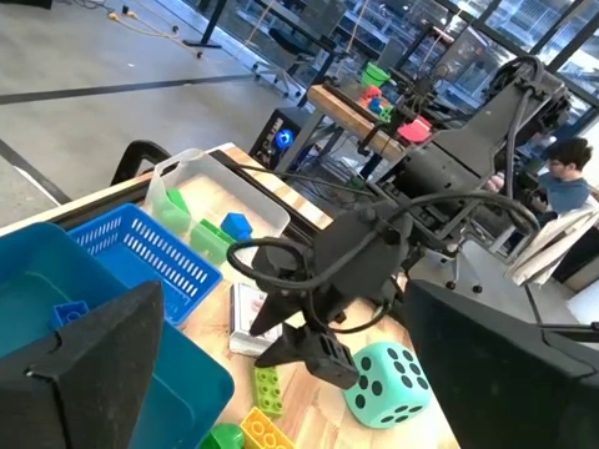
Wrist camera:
**How far is the green brick located at column 266, row 376 from where the picture was taken? No need to be exact.**
476mm

**What is the vertical displacement of the green brick located at column 266, row 376 from the gripper axis in the tool frame? No need to be exact.**
down 271mm

